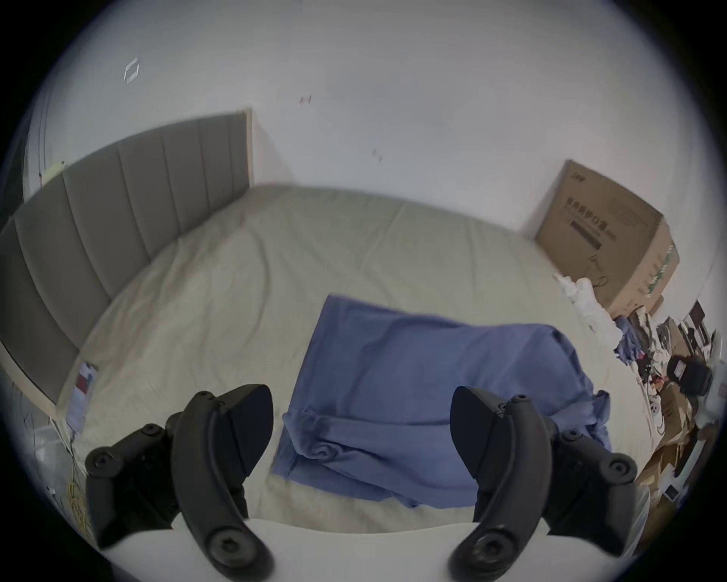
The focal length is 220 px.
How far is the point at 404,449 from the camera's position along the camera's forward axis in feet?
0.715

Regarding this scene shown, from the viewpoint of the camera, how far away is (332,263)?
1.540ft

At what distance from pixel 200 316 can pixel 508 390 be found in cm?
54.5

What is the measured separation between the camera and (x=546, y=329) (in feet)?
1.188

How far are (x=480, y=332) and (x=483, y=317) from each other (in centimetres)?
7.1

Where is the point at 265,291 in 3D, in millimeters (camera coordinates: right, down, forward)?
(-185, 0, 382)

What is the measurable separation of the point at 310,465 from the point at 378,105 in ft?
3.473

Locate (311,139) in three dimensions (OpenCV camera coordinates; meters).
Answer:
(-0.226, -0.661, 0.764)

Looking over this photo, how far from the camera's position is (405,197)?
0.912 metres

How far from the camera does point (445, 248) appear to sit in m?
0.600

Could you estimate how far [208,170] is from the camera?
548 mm

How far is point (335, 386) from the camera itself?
27.2 centimetres

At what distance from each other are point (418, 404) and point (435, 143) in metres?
0.932

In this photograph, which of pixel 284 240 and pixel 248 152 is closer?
pixel 284 240

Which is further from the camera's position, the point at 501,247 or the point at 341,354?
the point at 501,247

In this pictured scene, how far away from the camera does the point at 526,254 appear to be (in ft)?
2.364

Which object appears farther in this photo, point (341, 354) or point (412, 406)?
point (341, 354)

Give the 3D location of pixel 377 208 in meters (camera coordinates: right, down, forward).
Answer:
(0.052, -0.312, 0.762)

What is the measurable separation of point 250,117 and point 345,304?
976 millimetres

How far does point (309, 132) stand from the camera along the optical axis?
74.2 centimetres

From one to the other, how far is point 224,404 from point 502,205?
1179mm

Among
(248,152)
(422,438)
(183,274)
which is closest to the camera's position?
(422,438)

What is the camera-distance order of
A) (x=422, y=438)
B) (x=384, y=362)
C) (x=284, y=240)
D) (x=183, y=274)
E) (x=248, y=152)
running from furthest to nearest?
(x=248, y=152) > (x=284, y=240) > (x=183, y=274) > (x=384, y=362) > (x=422, y=438)
